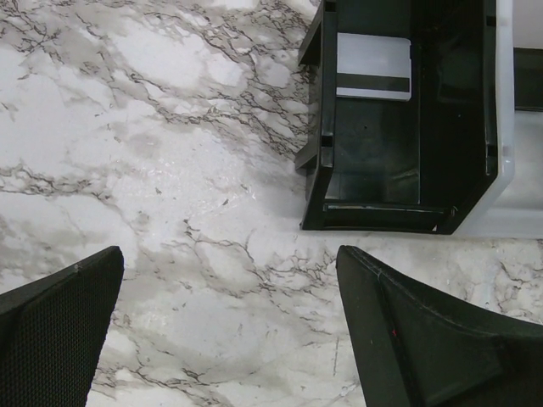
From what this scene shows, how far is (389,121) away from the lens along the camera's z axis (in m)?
0.32

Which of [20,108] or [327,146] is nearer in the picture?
[327,146]

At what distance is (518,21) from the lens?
326mm

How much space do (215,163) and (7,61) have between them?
18.9 cm

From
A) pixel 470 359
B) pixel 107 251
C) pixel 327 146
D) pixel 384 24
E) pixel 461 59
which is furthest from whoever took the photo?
pixel 384 24

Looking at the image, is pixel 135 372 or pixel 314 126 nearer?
pixel 314 126

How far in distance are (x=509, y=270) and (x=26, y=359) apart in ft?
1.20

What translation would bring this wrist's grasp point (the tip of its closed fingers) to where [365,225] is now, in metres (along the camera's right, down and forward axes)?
(0.087, -0.004, 0.132)

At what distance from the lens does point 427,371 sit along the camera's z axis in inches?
3.15

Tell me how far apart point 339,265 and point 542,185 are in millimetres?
290

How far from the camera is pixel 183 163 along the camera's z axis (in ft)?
0.98

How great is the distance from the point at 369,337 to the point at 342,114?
0.780 feet

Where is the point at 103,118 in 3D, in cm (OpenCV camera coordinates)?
(-13.8, -7.0, 29.3)

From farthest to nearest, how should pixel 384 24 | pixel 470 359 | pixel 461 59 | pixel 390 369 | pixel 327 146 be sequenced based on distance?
pixel 384 24 > pixel 461 59 > pixel 327 146 > pixel 390 369 > pixel 470 359

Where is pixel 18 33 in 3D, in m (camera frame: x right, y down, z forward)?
(-0.208, -0.140, 0.288)

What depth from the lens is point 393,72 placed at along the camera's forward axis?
1.061ft

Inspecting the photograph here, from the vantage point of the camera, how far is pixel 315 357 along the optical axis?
303 mm

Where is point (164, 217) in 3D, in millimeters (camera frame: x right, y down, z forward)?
(-88, 11, 294)

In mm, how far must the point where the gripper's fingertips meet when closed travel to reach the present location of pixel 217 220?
155

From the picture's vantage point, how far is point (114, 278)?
0.13 meters

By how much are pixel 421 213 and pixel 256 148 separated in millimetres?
137

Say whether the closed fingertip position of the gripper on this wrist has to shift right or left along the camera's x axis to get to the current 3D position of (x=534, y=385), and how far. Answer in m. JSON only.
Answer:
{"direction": "right", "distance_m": 0.055}

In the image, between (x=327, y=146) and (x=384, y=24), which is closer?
(x=327, y=146)

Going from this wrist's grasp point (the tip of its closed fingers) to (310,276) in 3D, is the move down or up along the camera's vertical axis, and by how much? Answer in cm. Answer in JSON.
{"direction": "down", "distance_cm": 4.0}

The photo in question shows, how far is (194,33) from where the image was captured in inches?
12.15

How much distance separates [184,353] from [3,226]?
17.6 centimetres

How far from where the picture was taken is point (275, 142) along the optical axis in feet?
1.02
